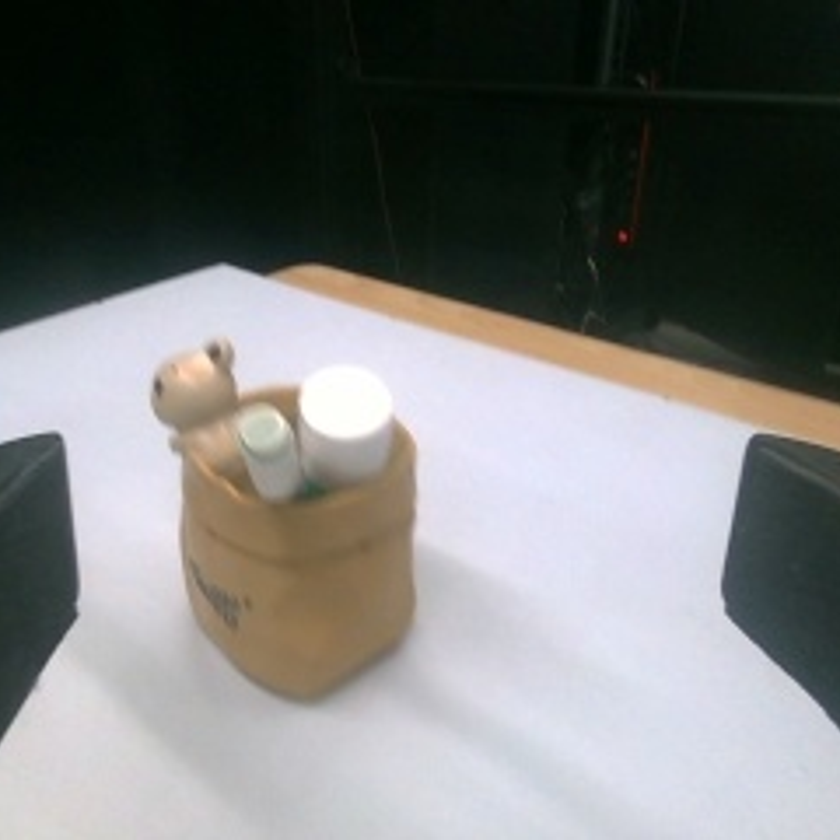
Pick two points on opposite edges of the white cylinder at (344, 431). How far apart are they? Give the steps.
Actual size ≈ 3.3 cm
Endpoints: (344, 365), (344, 484)
Apparent size = 484 - 365 = 119 px
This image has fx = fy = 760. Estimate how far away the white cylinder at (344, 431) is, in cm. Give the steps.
Distance = focal length × actual size / apparent size = 760 × 3.3 / 119 = 21.1 cm
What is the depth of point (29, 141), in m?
1.15
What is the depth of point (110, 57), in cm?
121.8
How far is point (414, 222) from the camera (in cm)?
156.7
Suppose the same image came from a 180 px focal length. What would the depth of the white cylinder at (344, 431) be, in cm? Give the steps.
Distance = focal length × actual size / apparent size = 180 × 3.3 / 119 = 5.0 cm
